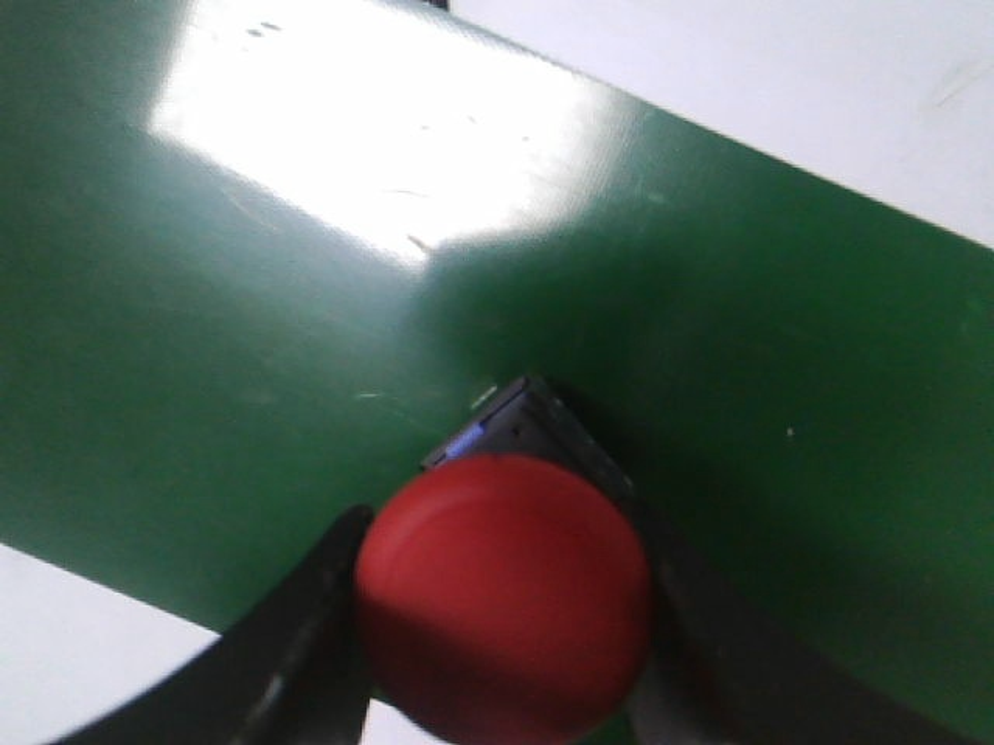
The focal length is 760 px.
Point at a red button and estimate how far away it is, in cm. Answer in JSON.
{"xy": [500, 598], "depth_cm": 8.6}
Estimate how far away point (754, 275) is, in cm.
16.7
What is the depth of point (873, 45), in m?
0.232
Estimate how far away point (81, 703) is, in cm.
25.6
